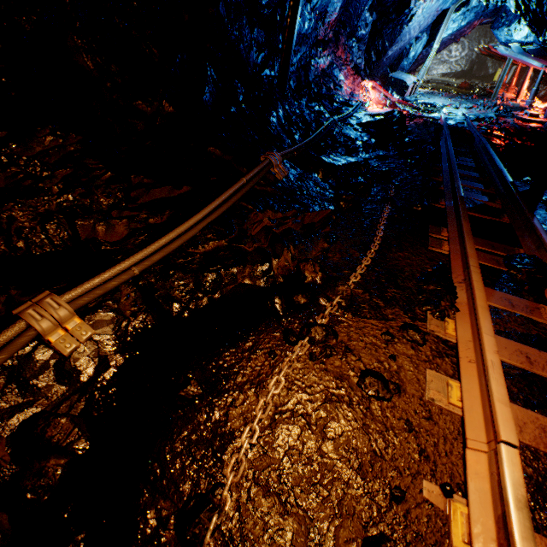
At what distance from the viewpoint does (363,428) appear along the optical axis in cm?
160

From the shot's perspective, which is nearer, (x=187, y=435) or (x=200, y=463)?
(x=200, y=463)

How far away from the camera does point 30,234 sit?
2078mm

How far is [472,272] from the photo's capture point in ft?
7.98

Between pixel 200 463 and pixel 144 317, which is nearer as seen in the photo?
pixel 200 463

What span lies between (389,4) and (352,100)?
5168mm

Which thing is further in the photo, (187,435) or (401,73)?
(401,73)

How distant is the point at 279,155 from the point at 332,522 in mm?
3684

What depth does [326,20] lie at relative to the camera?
28.6ft

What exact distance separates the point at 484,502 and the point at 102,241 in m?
2.93

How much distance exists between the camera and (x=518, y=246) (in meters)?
3.40

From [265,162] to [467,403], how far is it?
10.4 feet

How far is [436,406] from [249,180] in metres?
3.00

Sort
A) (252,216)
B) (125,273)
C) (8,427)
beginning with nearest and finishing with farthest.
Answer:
(8,427) < (125,273) < (252,216)

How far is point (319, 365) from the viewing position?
6.18 feet

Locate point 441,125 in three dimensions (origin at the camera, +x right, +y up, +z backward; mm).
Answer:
(5268, 4651, -8578)

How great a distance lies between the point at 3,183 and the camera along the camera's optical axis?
2.14m

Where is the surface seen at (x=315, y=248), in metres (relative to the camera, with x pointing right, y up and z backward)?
(0.45, 0.27, -2.93)

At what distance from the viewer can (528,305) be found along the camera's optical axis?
2.54 metres

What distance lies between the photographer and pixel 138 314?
2.01 m

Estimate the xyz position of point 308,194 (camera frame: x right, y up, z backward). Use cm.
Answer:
(49, 108, -374)

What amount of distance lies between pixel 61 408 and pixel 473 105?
1747 centimetres

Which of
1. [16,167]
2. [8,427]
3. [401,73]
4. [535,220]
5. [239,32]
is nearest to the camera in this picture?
[8,427]
